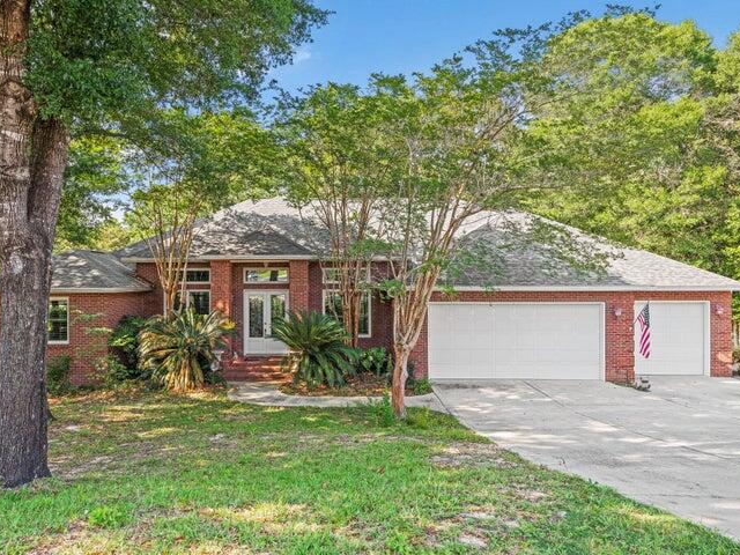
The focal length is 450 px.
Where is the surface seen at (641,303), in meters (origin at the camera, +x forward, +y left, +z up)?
(12.98, -7.64, -0.73)

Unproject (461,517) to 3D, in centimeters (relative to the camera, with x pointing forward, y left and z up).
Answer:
(391, -79, -206)

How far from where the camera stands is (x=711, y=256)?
16632 millimetres

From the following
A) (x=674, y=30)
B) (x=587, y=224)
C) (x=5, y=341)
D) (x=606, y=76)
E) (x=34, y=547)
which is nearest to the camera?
(x=34, y=547)

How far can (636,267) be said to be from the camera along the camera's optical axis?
13556 mm

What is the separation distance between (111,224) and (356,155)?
31.9 ft

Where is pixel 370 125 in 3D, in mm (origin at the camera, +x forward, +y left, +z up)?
(8495, -2, 2863)

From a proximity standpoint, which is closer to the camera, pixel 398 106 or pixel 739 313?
pixel 398 106

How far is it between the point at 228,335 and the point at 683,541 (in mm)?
11623

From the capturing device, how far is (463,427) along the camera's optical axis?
8178 millimetres

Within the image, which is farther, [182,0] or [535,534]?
[182,0]

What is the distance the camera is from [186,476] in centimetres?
519

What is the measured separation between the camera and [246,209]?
15987mm

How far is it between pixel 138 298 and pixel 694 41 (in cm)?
2417

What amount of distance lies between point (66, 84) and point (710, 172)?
19.8 metres

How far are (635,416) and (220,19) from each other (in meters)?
10.5

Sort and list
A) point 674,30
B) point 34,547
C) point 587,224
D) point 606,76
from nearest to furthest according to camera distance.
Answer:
point 34,547, point 606,76, point 587,224, point 674,30

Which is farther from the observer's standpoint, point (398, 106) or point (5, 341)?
point (398, 106)

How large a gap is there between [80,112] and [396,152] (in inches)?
209

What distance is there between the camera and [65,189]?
1088cm

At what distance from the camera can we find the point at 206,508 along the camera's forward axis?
4002mm

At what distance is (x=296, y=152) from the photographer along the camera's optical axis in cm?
1010

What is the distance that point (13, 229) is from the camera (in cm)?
523
